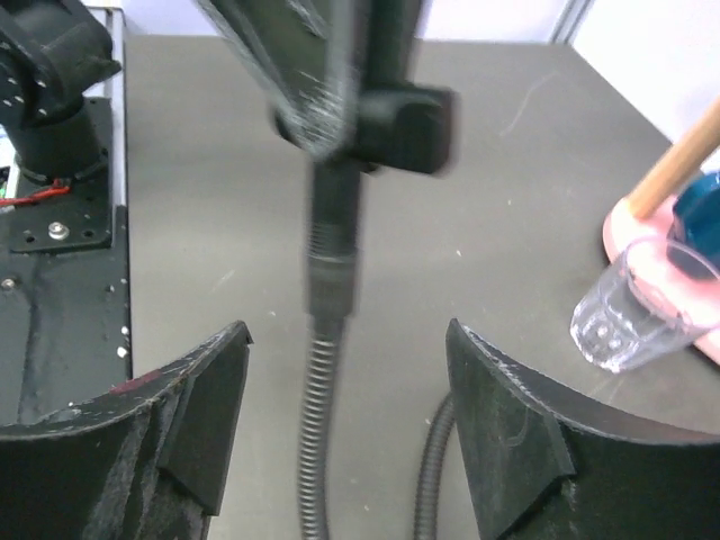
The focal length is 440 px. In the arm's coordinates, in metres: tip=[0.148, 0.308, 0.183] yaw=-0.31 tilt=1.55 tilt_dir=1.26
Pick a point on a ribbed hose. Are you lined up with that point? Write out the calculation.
Ribbed hose: pixel (321, 371)
Going straight down, the gripper lands at: (333, 383)
Error right in the picture ≈ -0.005 m
Error up in the picture ≈ 0.004 m
Picture right, in the arm's axes = (cos(yaw), sin(yaw)) = (cos(-0.31), sin(-0.31)) = (0.952, -0.305)
Picture up, in the arm's axes = (-sin(yaw), cos(yaw)) = (0.305, 0.952)
Move = error right · picture right + error up · picture up = -0.005 · (0.952, -0.305) + 0.004 · (0.305, 0.952) = (-0.004, 0.005) m
New position = tip + move = (0.148, 0.308) + (-0.004, 0.005) = (0.144, 0.313) m
Distance to move = √((-0.004)² + 0.005²) = 0.006 m
Lined up (within 0.02 m)? 0.006 < 0.02, so yes
